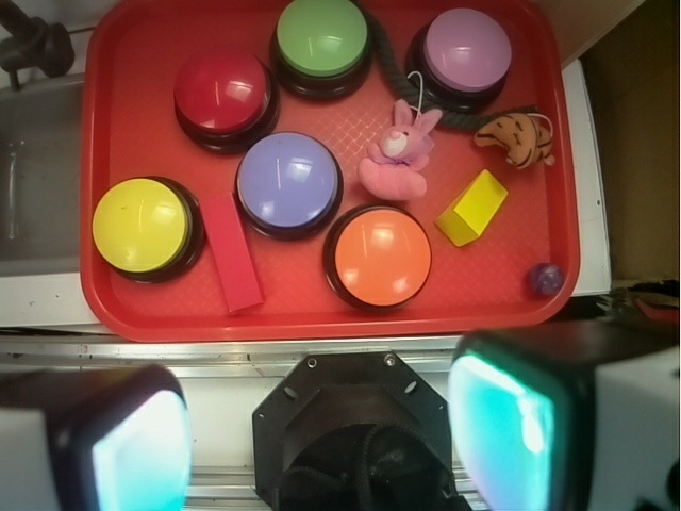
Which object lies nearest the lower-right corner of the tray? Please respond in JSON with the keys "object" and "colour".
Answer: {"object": "small ball", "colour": "purple"}
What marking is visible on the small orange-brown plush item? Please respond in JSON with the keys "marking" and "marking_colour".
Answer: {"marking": "stripes", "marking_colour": "black"}
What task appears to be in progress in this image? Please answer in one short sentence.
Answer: A gripper appears to be positioned to interact with the assorted objects on a tray.
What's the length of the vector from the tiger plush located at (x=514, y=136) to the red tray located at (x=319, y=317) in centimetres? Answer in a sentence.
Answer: Measured point to point, the tiger plush located at (x=514, y=136) and the red tray located at (x=319, y=317) are 20.7 cm apart.
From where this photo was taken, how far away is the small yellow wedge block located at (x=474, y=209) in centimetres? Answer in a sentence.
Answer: The distance from the camera to the small yellow wedge block located at (x=474, y=209) comes out to 27.7 cm.
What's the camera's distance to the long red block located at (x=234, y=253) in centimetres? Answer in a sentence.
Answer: Relative to the camera, the long red block located at (x=234, y=253) sits at a depth of 28.5 cm.
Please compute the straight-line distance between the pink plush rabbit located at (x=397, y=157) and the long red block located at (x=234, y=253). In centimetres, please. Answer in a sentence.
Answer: The pink plush rabbit located at (x=397, y=157) and the long red block located at (x=234, y=253) sit about 14.9 cm from each other.
